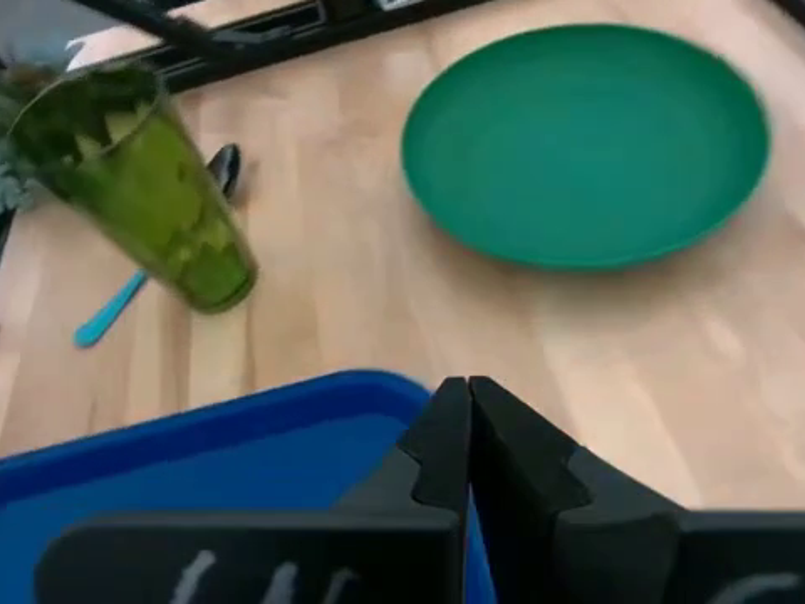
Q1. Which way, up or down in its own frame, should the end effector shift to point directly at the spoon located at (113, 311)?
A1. down

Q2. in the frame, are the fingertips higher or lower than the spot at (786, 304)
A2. lower

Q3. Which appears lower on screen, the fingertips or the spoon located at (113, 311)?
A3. the fingertips

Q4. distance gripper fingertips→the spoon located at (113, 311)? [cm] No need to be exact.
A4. 38 cm

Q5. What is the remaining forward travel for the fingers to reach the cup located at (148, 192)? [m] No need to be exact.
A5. 0.20 m

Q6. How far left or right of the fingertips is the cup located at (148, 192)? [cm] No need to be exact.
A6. 15 cm left

